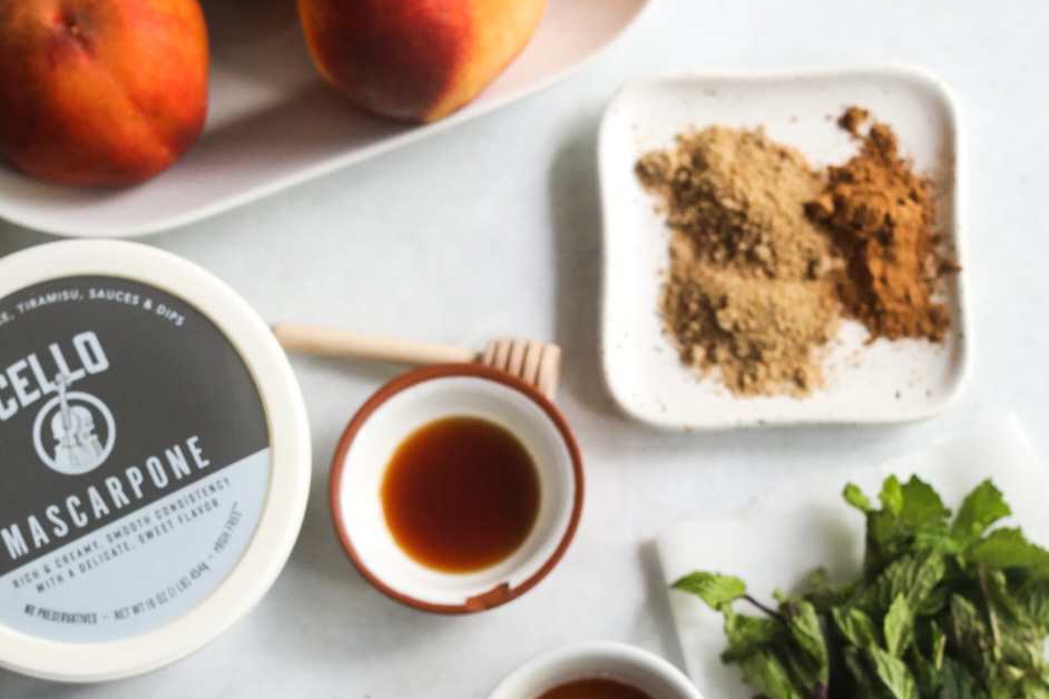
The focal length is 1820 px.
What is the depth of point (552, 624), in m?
0.53
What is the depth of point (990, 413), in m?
0.55
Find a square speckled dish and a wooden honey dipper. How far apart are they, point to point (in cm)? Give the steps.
Square speckled dish: pixel (824, 143), depth ≈ 54.2 cm
Wooden honey dipper: pixel (430, 352), depth ≈ 52.5 cm
Difference in the image plane ≈ 13.3 cm
Depth difference = 54.2 - 52.5 = 1.7 cm
Straight-line distance = √(difference in the image plane² + depth difference²) = √(13.3² + 1.7²) = 13.4 cm
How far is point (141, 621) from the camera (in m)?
0.46
